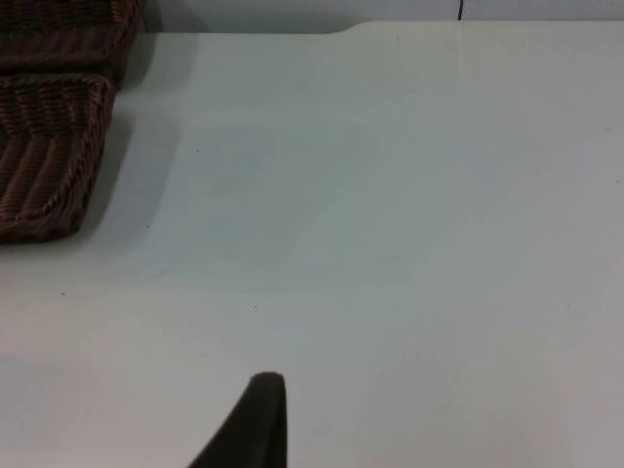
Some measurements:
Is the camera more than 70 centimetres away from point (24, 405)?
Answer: no
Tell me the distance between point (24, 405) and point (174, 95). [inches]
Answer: Best guess: 14 inches.
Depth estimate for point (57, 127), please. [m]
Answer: Around 0.60 metres.
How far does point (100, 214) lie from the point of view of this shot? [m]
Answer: Looks like 0.55 metres.
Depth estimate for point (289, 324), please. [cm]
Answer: Close to 46 centimetres.
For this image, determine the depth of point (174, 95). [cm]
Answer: The depth is 66 centimetres.
